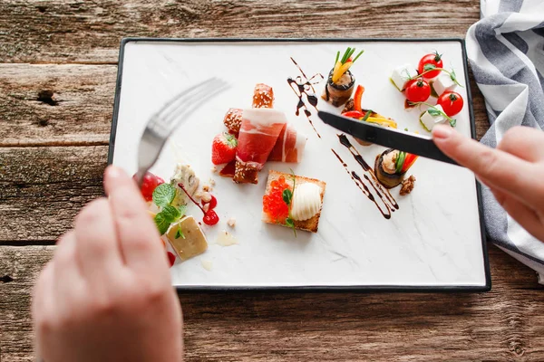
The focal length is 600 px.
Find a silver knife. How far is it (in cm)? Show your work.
Pixel: (386, 136)
Opposite edges: (317, 114), (455, 163)
Span in pixels = √((455 - 317)² + (163 - 114)²) = 146 px
Real span ≈ 10.8 cm
Distance = focal length · real span / span in pixels = 600 · 10.8 / 146 = 44.4 cm
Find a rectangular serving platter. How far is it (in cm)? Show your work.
Pixel: (347, 214)
Opposite edges: (119, 73), (486, 261)
Span in pixels = √((486 - 119)² + (261 - 73)²) = 412 px
Real span ≈ 37.5 cm
Distance = focal length · real span / span in pixels = 600 · 37.5 / 412 = 54.6 cm
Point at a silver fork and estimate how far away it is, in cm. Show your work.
Pixel: (172, 120)
Opposite edges: (136, 178), (214, 77)
Span in pixels = √((214 - 136)² + (178 - 77)²) = 128 px
Real span ≈ 11.9 cm
Distance = focal length · real span / span in pixels = 600 · 11.9 / 128 = 55.8 cm
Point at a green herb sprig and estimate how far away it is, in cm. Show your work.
Pixel: (288, 203)
Opposite edges: (291, 170), (295, 236)
Span in pixels = √((295 - 291)² + (236 - 170)²) = 66 px
Real span ≈ 5.8 cm
Distance = focal length · real span / span in pixels = 600 · 5.8 / 66 = 52.7 cm
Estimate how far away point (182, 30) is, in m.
0.593
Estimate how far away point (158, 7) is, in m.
0.597
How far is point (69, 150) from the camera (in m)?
0.561
